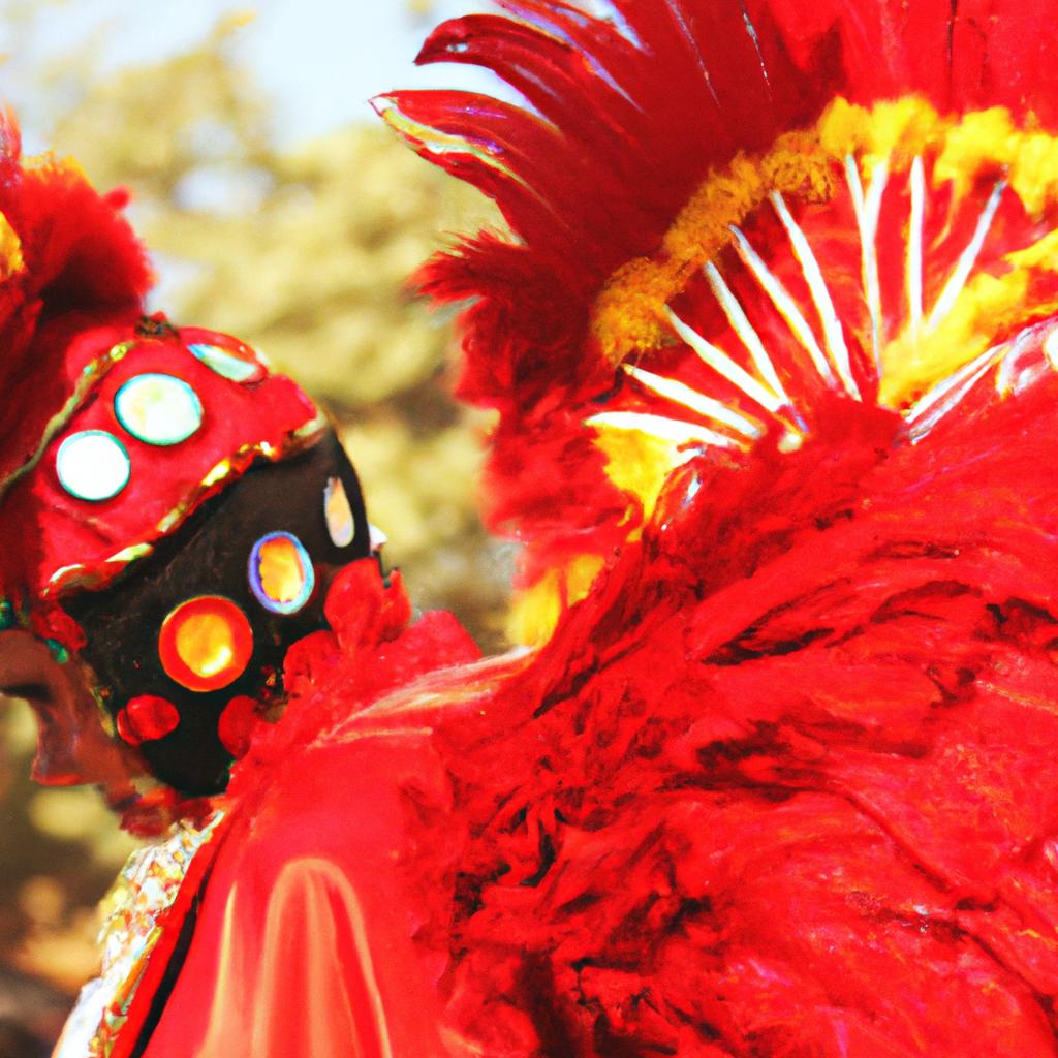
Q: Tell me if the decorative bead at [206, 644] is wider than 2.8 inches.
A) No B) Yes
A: A
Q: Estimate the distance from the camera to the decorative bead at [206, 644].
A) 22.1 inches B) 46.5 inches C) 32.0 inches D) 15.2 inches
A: C
